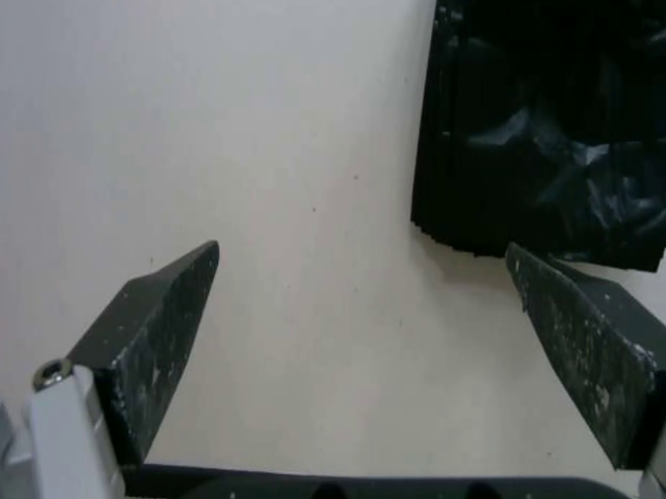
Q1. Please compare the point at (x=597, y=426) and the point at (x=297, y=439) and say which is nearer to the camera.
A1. The point at (x=597, y=426)

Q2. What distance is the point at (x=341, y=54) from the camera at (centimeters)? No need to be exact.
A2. 46 centimeters

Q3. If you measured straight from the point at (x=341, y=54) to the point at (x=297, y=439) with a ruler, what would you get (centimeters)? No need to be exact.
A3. 45 centimeters

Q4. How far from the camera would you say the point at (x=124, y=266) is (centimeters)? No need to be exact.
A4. 53 centimeters

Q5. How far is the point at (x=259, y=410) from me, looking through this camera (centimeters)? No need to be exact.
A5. 57 centimeters

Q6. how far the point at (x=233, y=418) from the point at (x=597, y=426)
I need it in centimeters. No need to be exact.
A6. 57 centimeters

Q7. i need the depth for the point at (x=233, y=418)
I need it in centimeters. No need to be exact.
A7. 58 centimeters

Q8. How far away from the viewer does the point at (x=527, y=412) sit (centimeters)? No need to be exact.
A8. 56 centimeters

